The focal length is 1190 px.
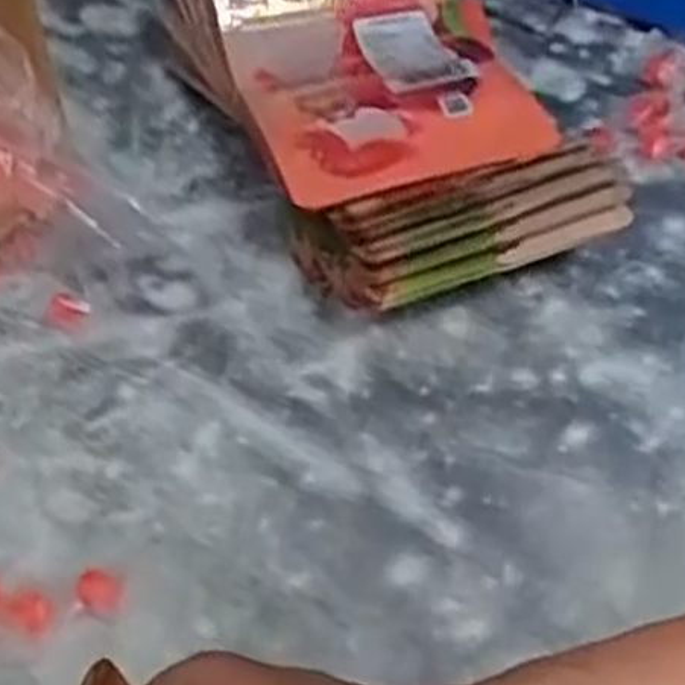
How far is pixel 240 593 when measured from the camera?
577mm

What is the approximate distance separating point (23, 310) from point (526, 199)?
0.968 feet

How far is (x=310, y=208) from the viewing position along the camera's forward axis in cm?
66.2

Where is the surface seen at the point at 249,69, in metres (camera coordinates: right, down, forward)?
(-0.056, -0.165, 0.744)

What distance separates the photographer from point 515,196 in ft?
2.112

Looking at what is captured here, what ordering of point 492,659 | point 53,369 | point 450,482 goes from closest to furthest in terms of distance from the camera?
point 492,659 < point 450,482 < point 53,369

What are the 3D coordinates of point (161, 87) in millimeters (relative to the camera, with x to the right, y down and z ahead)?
(-123, -173, 839)

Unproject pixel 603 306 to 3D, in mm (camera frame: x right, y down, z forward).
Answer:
(152, -21, 689)

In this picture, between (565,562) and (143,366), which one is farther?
(143,366)

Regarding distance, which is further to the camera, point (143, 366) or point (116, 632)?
point (143, 366)

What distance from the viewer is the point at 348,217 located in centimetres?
65.3

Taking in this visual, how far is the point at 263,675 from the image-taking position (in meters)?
0.322

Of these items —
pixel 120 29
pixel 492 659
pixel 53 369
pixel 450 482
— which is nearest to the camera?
pixel 492 659

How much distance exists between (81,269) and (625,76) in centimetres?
39.1

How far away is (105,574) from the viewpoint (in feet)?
1.884

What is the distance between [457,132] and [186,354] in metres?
0.197

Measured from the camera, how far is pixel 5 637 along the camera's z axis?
56.4 cm

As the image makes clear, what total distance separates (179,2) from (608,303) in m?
0.335

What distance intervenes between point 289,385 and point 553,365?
0.148m

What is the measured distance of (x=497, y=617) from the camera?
1.832 ft

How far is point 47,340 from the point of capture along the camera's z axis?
0.691m

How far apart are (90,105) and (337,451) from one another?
0.329 metres

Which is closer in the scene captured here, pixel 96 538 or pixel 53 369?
pixel 96 538
